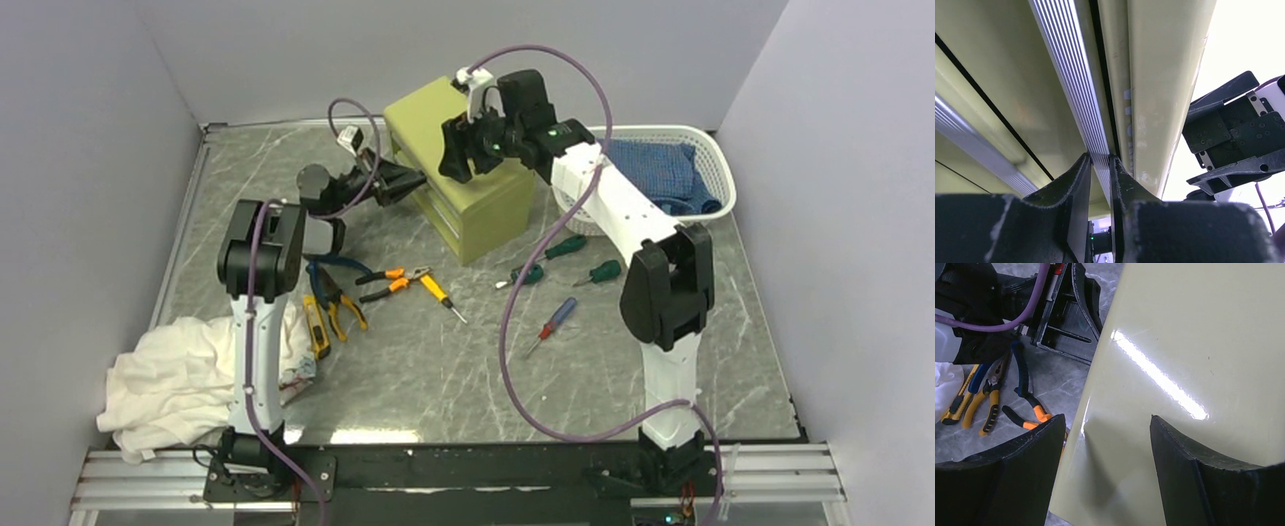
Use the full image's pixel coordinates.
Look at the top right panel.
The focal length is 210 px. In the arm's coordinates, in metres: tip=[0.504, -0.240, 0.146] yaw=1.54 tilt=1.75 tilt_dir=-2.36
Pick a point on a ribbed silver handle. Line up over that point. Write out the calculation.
Ribbed silver handle: pixel (1072, 82)
Where the gripper would land: (1029, 174)
Gap right in the picture: about -0.043 m (measured parallel to the ground, though from here the point appears right of the landing spot)
Gap up in the picture: about -0.052 m (measured parallel to the ground, though from here the point appears above the landing spot)
Picture right, in the arm's axes = (cos(yaw), sin(yaw)) = (cos(1.54), sin(1.54)) = (0.031, 1.000)
Picture up, in the arm's axes = (-sin(yaw), cos(yaw)) = (-1.000, 0.031)
Move = gap right * picture right + gap up * picture up = -0.043 * (0.031, 1.000) + (-0.052) * (-1.000, 0.031) = (0.051, -0.045) m
Target = tip + move = (0.504, -0.240) + (0.051, -0.045) = (0.555, -0.285) m
Length of the move = sqrt(0.051^2 + (-0.045)^2) = 0.068 m
Lined up to begin with (within 0.02 m)? 0.068 >= 0.02, so no
